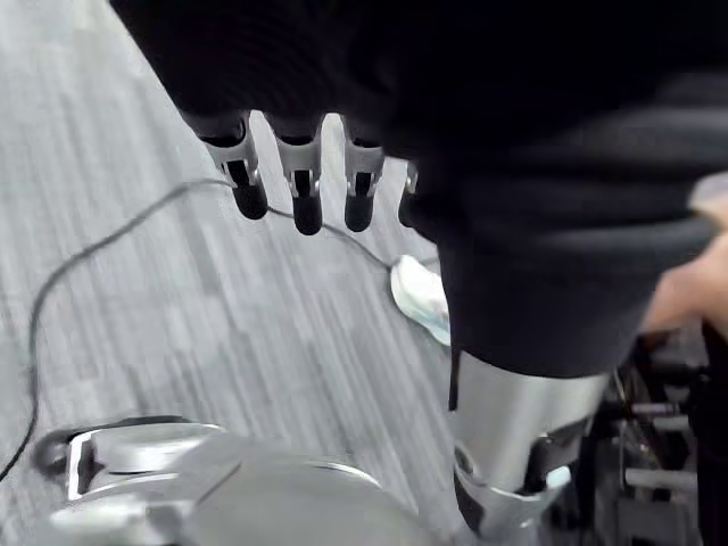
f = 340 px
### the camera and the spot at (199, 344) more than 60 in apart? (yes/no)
No

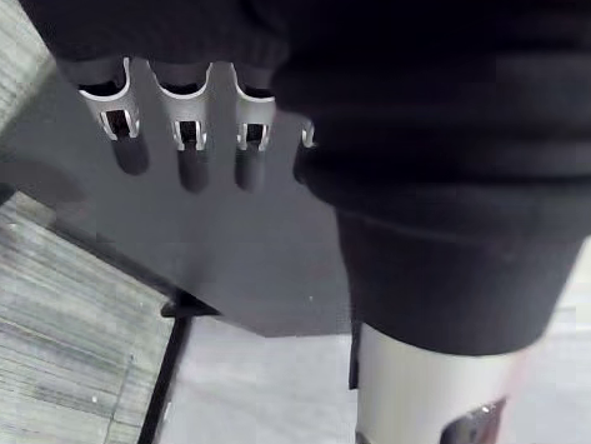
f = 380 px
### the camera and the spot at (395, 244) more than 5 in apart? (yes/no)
No

